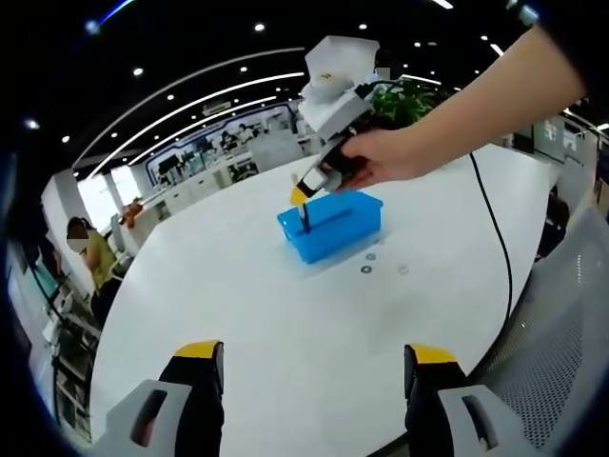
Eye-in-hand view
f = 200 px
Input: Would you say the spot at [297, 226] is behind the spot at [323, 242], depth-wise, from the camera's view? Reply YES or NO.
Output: YES
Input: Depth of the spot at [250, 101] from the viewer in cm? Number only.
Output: 408.3
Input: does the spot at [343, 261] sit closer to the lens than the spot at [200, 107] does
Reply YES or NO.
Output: YES
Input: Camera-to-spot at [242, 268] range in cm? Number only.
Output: 36.1
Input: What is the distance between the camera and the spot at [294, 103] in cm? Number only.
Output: 441.4
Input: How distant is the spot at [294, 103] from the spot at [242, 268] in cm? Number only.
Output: 565.4
